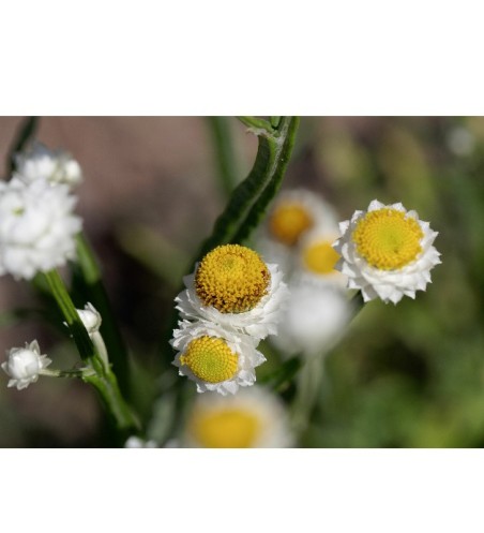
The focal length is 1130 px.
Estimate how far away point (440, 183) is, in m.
0.299
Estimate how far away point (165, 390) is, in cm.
18.8
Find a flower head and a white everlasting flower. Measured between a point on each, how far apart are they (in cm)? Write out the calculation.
Flower head: at (387, 252), depth ≈ 15.8 cm
White everlasting flower: at (235, 292), depth ≈ 15.4 cm
Offset across the image ≈ 2.2 cm
Depth offset = 15.8 - 15.4 = 0.4 cm
Straight-line distance = √(offset across the image² + depth offset²) = √(2.2² + 0.4²) = 2.2 cm
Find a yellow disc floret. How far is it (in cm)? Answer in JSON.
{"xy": [231, 279], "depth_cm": 15.3}
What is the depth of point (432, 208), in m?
0.295
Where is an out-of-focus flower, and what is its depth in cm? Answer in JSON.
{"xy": [239, 422], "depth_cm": 20.1}
